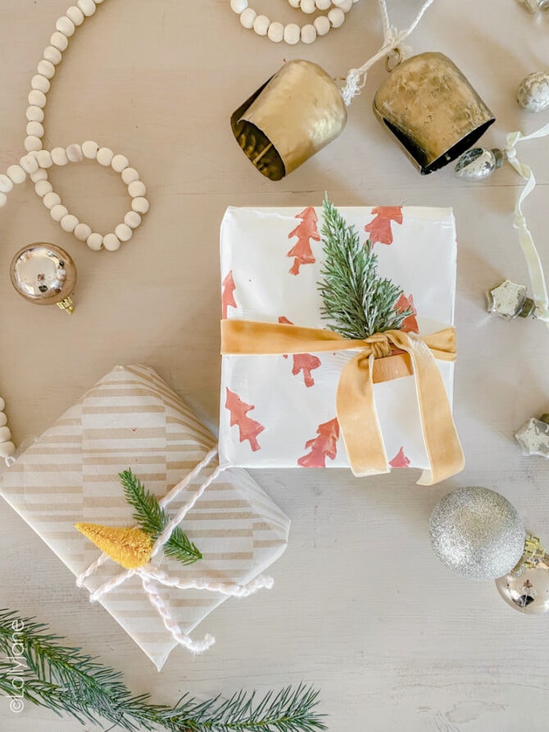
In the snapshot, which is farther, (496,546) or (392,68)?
(392,68)

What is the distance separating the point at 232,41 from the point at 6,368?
539 mm

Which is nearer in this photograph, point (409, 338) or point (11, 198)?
point (409, 338)

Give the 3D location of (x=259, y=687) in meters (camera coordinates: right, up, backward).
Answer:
(-0.02, -0.43, -0.80)

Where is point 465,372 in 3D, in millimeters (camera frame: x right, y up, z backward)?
(255, -9, -801)

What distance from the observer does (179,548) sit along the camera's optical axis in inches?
26.9

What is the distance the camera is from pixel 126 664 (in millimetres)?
803

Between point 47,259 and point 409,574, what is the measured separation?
2.02 feet

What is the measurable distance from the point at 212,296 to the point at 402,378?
295 mm

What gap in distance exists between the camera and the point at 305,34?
2.61 feet

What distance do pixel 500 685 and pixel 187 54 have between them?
3.10 ft

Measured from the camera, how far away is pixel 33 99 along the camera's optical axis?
80 centimetres

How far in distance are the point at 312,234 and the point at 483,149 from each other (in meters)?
0.29

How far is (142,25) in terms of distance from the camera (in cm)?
81

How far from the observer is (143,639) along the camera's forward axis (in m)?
0.70

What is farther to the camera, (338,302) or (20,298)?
(20,298)

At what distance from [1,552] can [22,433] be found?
16 centimetres

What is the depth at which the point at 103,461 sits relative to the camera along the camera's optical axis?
27.9 inches

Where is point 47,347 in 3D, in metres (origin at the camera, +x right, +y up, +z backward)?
(-0.31, 0.03, -0.81)

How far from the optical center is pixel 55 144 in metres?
0.82

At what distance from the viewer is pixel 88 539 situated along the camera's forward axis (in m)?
0.70
